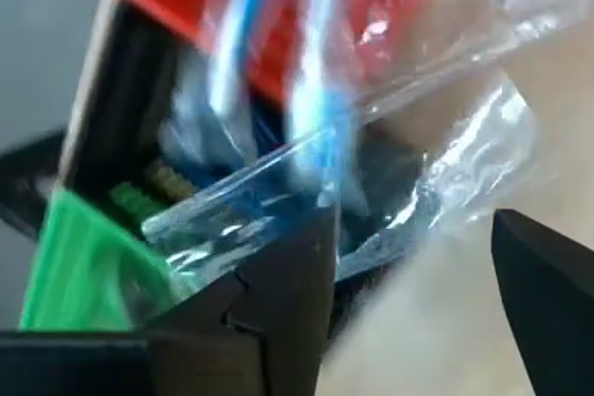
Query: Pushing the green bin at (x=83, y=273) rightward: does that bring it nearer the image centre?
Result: yes
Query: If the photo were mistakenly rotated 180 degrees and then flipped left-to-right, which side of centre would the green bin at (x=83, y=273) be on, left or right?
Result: left
